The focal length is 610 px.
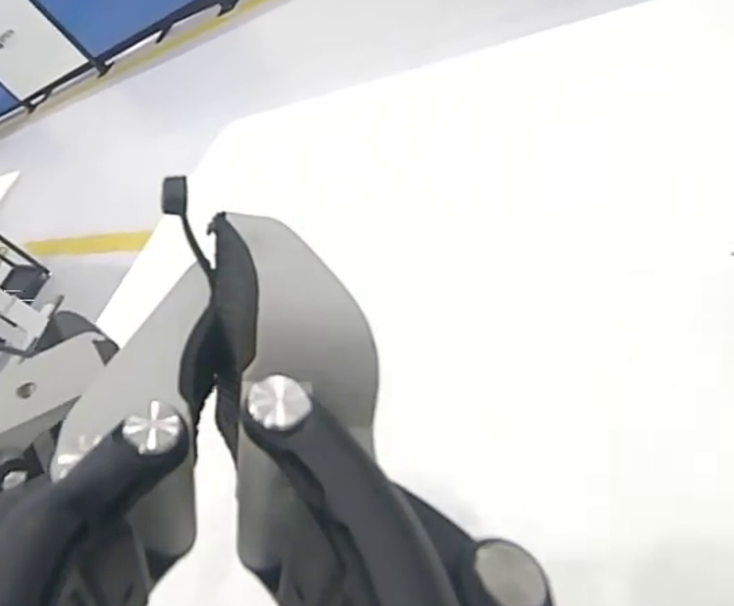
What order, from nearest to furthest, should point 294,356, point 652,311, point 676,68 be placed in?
1. point 294,356
2. point 652,311
3. point 676,68

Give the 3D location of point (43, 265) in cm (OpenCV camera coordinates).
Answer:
(-168.2, -19.9, 285.7)

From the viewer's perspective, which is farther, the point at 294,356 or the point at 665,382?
the point at 665,382

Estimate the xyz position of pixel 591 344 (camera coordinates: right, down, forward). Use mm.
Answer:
(115, 20, 348)

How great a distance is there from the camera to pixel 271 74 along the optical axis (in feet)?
8.344

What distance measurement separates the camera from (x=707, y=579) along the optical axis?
273mm

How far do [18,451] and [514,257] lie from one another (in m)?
0.311

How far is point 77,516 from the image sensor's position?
0.071m

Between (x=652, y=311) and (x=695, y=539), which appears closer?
(x=695, y=539)

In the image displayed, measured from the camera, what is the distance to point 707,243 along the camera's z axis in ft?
1.128

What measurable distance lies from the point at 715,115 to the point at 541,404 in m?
0.200

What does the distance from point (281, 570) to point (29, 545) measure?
0.131 feet

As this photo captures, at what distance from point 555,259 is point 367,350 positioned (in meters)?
0.307

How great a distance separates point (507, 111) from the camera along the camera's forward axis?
1.550 feet

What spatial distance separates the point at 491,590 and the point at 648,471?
25.7 cm

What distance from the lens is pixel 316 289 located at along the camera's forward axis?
0.108 m

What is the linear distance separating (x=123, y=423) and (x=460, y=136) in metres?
0.443

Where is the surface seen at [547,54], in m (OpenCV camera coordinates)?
(0.135, -0.196, 0.484)

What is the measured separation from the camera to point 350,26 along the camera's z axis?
93.51 inches

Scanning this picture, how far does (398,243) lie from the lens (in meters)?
0.461

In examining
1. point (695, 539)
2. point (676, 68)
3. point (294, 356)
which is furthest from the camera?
point (676, 68)

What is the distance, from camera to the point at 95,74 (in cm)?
408.5
